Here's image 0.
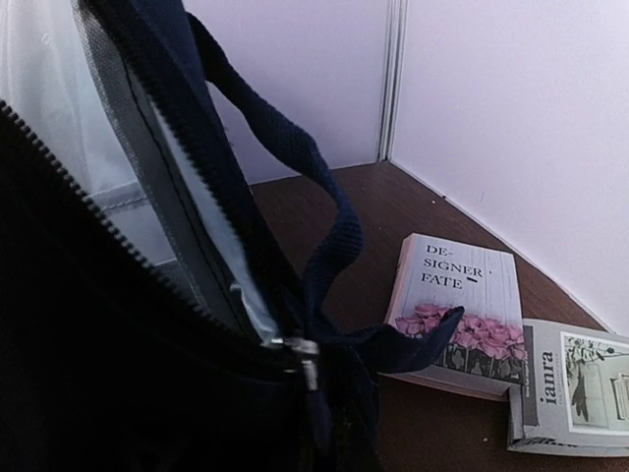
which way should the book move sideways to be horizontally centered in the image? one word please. left
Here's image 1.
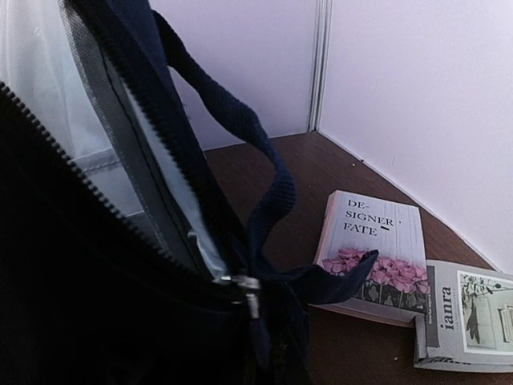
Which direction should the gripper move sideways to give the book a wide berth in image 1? left
